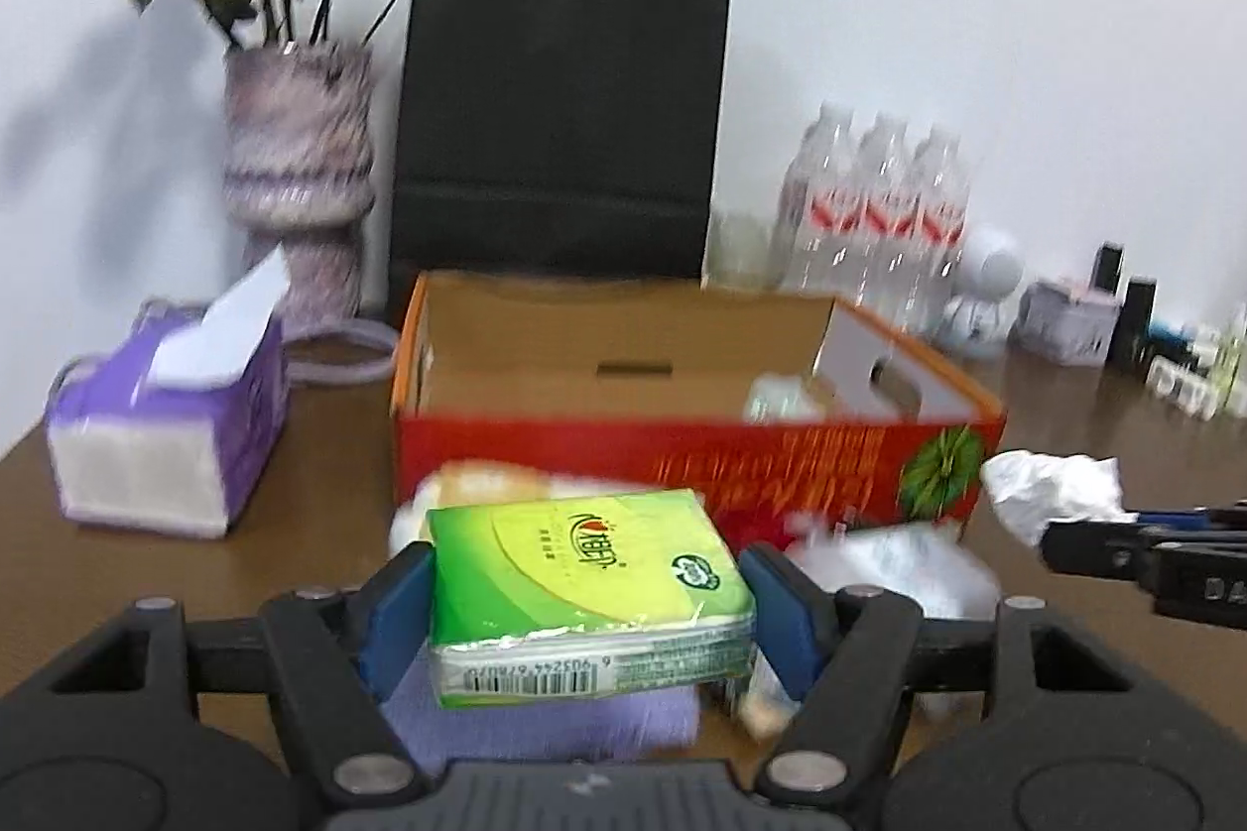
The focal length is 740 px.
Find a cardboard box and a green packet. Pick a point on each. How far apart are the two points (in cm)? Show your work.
Cardboard box: pixel (567, 379), depth ≈ 54.3 cm
Green packet: pixel (557, 599), depth ≈ 13.3 cm
Difference in the image plane ≈ 4.1 cm
Depth difference = 54.3 − 13.3 = 41.0 cm
Straight-line distance = √(difference in the image plane² + depth difference²) = √(4.1² + 41.0²) = 41.2 cm
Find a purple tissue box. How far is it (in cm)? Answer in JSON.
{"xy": [143, 455], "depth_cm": 29.9}
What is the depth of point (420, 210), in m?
0.555
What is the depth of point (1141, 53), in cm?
66.7
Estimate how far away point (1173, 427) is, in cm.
56.9
